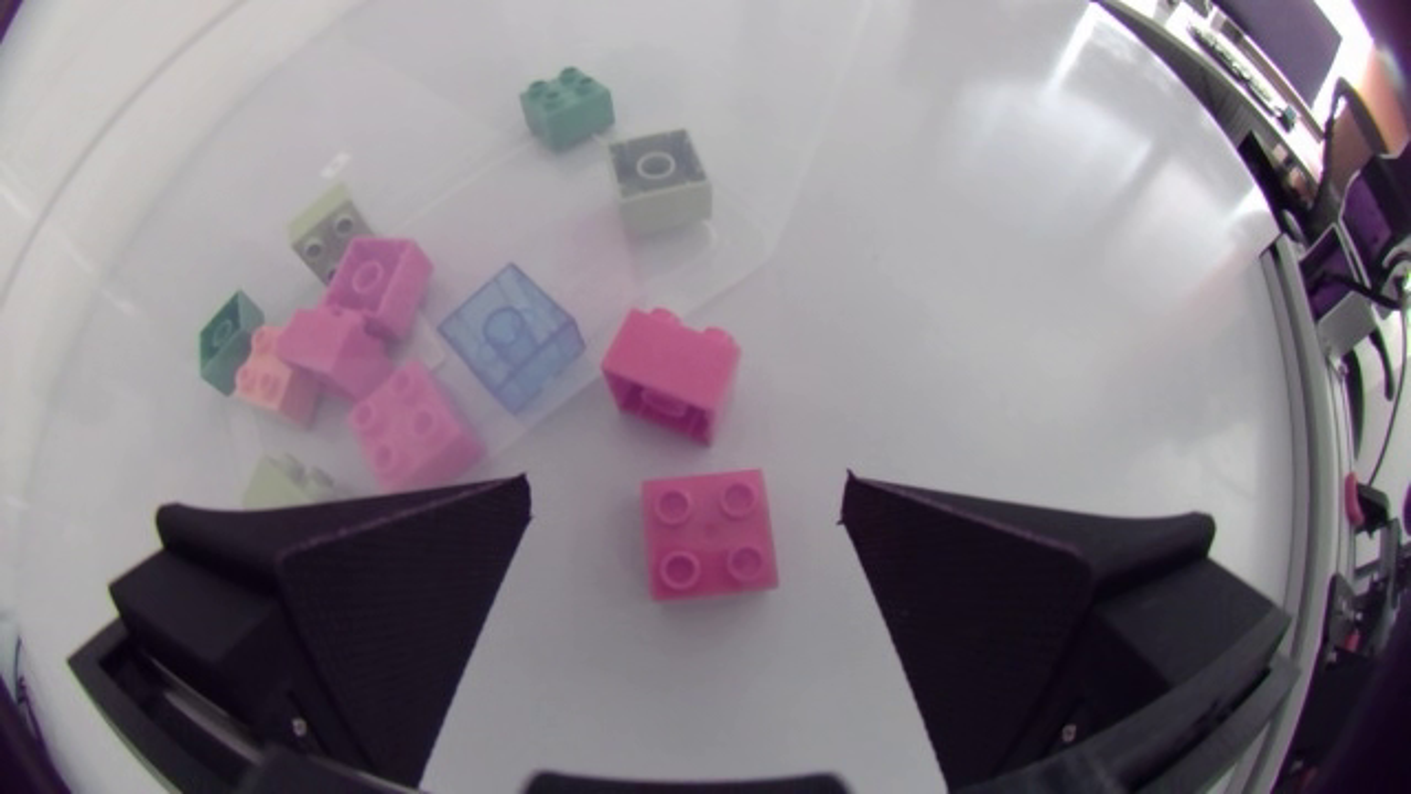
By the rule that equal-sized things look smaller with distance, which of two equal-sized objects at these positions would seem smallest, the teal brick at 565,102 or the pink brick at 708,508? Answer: the teal brick
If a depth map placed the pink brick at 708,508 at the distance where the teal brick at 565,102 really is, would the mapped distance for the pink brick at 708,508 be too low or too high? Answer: too high
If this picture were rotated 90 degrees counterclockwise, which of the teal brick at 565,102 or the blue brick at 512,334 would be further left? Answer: the teal brick
